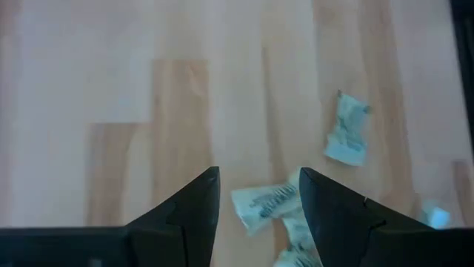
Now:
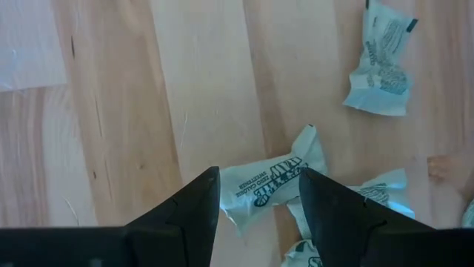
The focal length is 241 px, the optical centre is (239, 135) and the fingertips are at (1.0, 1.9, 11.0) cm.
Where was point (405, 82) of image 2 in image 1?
[362, 144]
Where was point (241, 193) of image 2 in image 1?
[253, 205]
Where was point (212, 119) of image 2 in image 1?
[238, 156]
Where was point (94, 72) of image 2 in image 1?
[167, 117]
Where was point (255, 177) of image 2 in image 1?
[263, 195]
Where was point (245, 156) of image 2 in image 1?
[257, 182]
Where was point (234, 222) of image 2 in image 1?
[247, 226]
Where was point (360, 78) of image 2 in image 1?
[334, 138]
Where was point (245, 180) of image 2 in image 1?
[256, 196]
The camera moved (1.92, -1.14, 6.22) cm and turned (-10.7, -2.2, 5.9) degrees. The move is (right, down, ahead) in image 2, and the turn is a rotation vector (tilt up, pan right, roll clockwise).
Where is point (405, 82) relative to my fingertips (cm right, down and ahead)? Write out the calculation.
In image 1: (362, 144)
Lens distortion: small
With the camera's turn undone = (362, 144) rotated by (10.7, 2.2, -5.9) degrees = (374, 85)
Parallax in x = 374 - 405 = -31 px
Pixels from centre = 374 - 239 = 135 px
Depth = (focal length * move right - pixels from centre * move ahead) / parallax = (241 * 1.92 - 135 * 6.22) / (-31) = (462.72 - 839.7) / (-31) = -376.98 / (-31) = 12.2 cm
Right of the camera ~ 8.6 cm
Down from the camera ~ -2.7 cm
Offset = (right, down, depth) - fingertips = (8.6, -2.7, 12.2) - (1.0, 1.9, 11.0) = (7.6, -4.6, 1.2) cm
Between the fingers? no
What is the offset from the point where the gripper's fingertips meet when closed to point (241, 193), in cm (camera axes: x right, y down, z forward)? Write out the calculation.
In image 1: (253, 205)
Lens distortion: small
With the camera's turn undone = (253, 205) rotated by (10.7, 2.2, -5.9) degrees = (266, 156)
Parallax in y = 156 - 193 = -37 px
Pixels from centre = 156 - 135 = 21 px
Depth = (focal length * move down - pixels from centre * move ahead) / parallax = (241 * (-1.14) - 21 * 6.22) / (-37) = (-274.74 - 130.62) / (-37) = -405.36 / (-37) = 11.0 cm
Right of the camera = (x - centre x) * depth / focal length = (241 - 239) * 11.0 / 241 = 0.1 cm
Down from the camera = (y - centre y) * depth / focal length = (193 - 135) * 11.0 / 241 = 2.6 cm
Offset = (right, down, depth) - fingertips = (0.1, 2.6, 11.0) - (1.0, 1.9, 11.0) = (-0.9, 0.7, 0.0) cm
Between the fingers? yes
